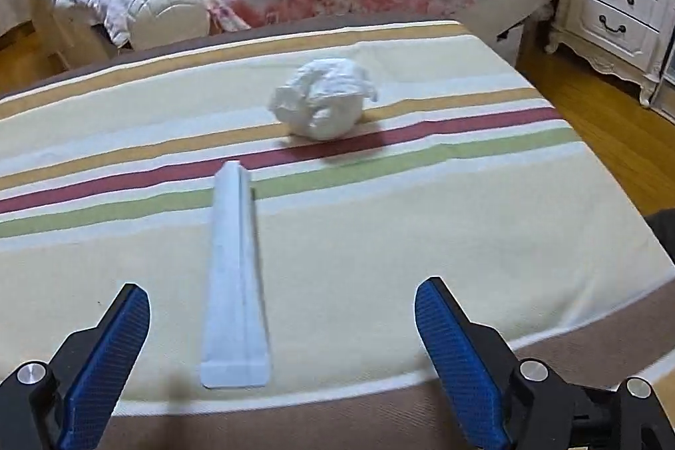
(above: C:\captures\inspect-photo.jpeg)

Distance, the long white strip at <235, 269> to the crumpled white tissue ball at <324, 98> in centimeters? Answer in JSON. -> {"answer_cm": 8.6}
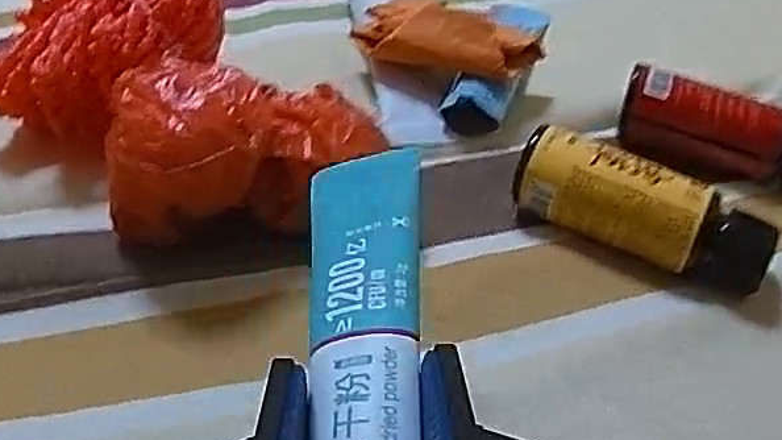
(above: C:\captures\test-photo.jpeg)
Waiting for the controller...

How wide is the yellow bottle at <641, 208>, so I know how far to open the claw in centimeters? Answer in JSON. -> {"answer_cm": 2.5}
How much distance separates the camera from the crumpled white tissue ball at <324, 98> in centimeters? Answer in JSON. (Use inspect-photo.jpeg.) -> {"answer_cm": 18.2}
